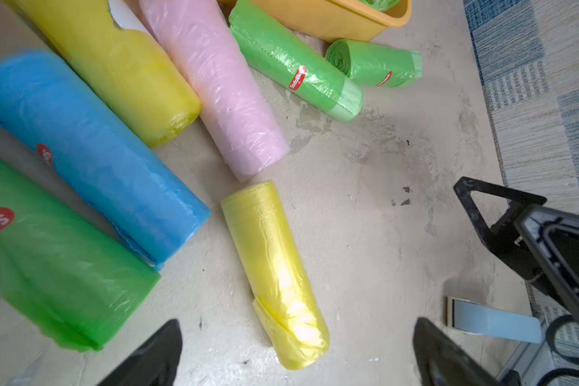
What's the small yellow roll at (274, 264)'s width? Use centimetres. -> 4.1 cm
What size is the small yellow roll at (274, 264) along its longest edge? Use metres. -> 0.128 m
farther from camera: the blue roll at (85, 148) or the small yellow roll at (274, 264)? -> the small yellow roll
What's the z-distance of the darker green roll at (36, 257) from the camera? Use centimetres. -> 11.1 cm
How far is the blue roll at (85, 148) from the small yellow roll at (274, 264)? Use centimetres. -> 12.7 cm
